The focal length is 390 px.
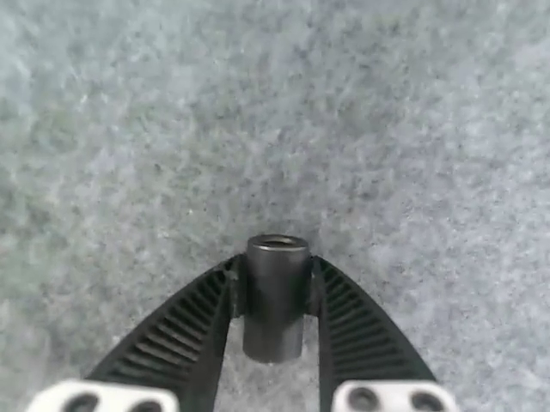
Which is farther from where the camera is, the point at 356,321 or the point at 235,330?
the point at 235,330

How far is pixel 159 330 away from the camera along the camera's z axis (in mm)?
92

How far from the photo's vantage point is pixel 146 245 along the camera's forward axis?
114 mm

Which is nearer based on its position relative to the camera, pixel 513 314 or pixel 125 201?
pixel 125 201

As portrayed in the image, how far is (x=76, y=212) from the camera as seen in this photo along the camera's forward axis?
0.110 metres

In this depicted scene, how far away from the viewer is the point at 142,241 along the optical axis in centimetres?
11.4

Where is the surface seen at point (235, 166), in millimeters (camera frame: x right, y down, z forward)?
(-14, -12, 114)

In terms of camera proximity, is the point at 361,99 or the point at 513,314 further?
the point at 513,314

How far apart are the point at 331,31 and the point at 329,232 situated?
60mm

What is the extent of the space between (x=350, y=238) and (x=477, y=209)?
4.5cm

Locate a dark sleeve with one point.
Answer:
(275,300)

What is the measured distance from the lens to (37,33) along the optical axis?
10.2 centimetres

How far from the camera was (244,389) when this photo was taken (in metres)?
0.125

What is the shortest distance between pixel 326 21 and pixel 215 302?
8.6cm

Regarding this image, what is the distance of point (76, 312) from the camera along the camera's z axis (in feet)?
0.372

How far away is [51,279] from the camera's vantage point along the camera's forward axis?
111 mm

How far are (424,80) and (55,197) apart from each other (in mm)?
114

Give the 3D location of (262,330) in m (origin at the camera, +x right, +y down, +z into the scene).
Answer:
(-0.006, 0.037, 0.115)
